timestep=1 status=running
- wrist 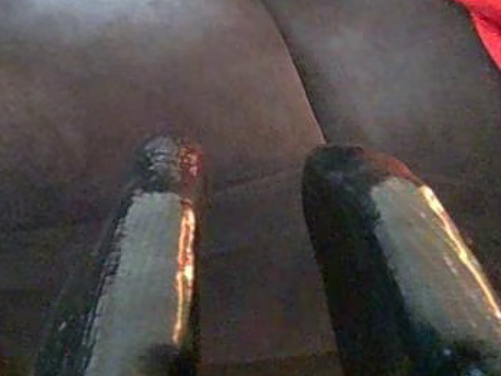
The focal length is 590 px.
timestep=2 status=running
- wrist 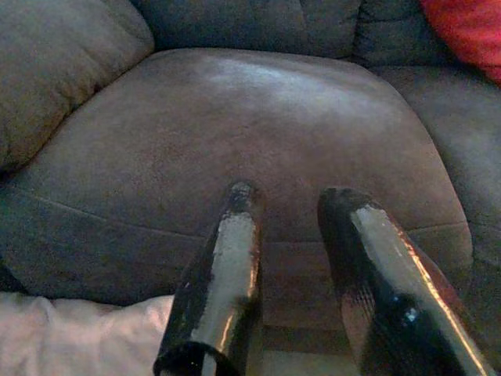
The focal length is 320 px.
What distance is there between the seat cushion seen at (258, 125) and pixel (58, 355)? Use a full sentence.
distance from the seat cushion seen at (258, 125) to pixel (58, 355) is roughly 12.2in
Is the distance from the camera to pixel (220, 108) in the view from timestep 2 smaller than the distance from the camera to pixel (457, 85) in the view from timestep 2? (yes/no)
yes
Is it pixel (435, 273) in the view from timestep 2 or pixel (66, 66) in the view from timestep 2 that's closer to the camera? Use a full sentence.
Out of pixel (435, 273) in the view from timestep 2 and pixel (66, 66) in the view from timestep 2, closest to the camera is pixel (435, 273) in the view from timestep 2.
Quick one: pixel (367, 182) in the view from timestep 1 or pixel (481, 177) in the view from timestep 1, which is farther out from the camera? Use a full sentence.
Comparing pixel (367, 182) in the view from timestep 1 and pixel (481, 177) in the view from timestep 1, the more distant object is pixel (481, 177) in the view from timestep 1.
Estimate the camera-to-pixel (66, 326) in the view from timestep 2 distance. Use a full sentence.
The distance from the camera to pixel (66, 326) in the view from timestep 2 is 12.6in.
